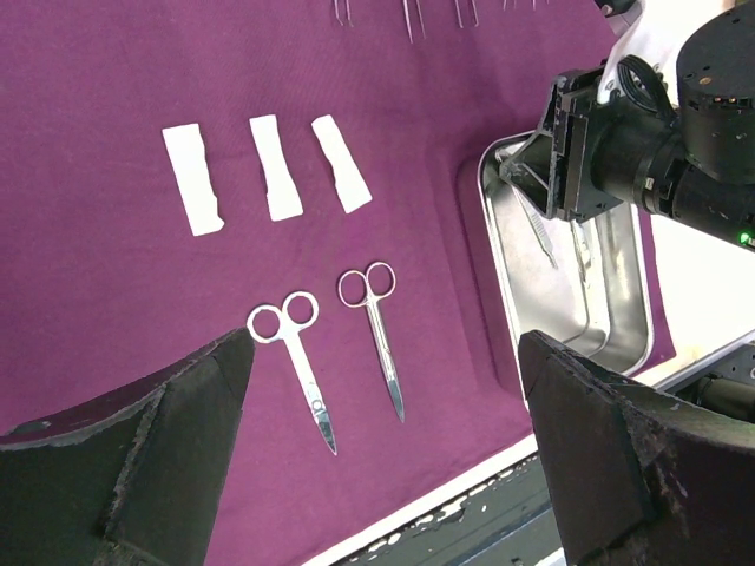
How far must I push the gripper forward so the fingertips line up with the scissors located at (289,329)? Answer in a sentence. The forward distance from the fingertips along the gripper's axis to the scissors located at (289,329) is 11.3 centimeters.
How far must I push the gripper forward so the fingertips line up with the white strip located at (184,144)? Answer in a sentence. The forward distance from the fingertips along the gripper's axis to the white strip located at (184,144) is 18.0 centimeters.
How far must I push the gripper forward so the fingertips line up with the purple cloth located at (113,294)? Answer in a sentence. The forward distance from the fingertips along the gripper's axis to the purple cloth located at (113,294) is 10.2 centimeters.
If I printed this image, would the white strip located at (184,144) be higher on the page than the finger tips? Yes.
